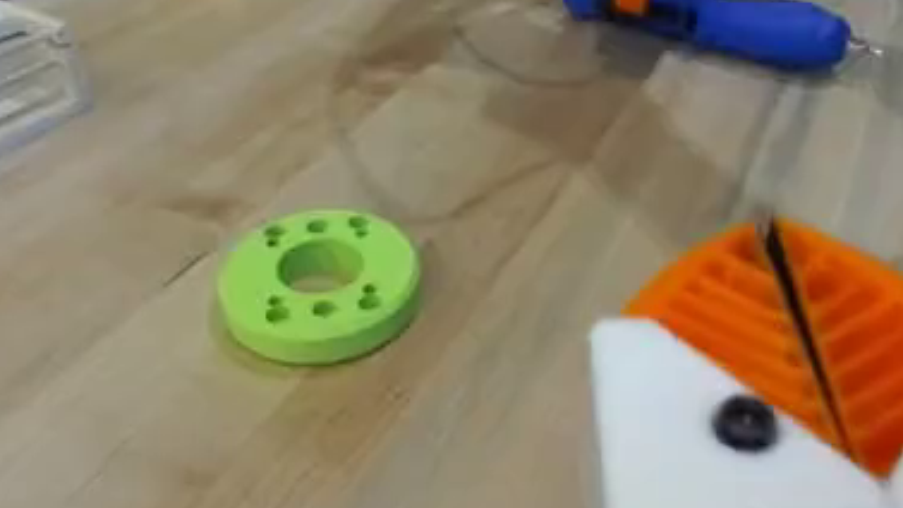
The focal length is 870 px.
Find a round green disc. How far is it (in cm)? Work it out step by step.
Location: (319, 271)
Opposite edges: (219, 287), (417, 287)
Size in pixels = 417 - 219 = 198 px
True size ≈ 8.5 cm
Depth = focal length · true size / size in pixels = 870 · 8.5 / 198 = 37.3 cm
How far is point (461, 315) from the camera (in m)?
0.40
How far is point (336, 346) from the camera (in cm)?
36.4
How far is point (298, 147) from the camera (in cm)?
50.1
